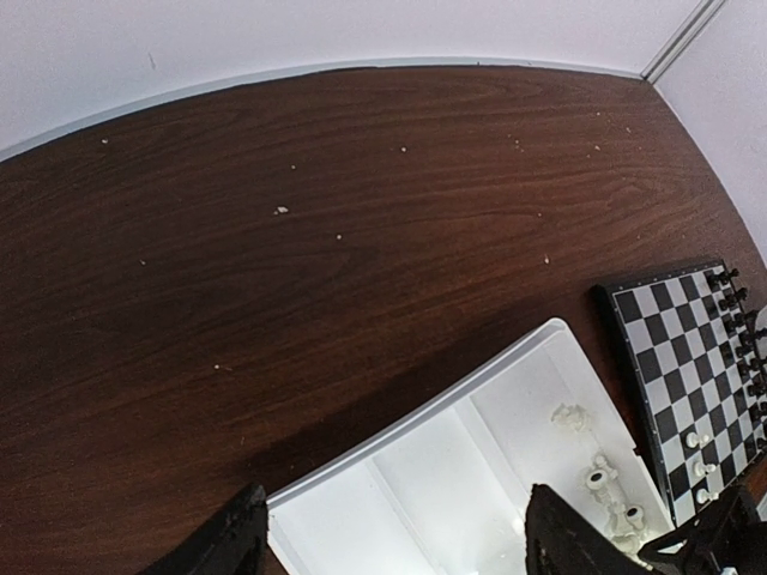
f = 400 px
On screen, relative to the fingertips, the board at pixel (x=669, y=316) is higher.
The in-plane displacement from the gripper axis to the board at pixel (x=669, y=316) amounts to 0.296 meters right and 0.083 meters down.
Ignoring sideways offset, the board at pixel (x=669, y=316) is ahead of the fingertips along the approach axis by 0.270 meters.
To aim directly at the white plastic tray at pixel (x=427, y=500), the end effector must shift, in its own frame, down.
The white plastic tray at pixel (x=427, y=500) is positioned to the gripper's right.
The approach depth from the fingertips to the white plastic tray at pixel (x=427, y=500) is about 0.123 meters.
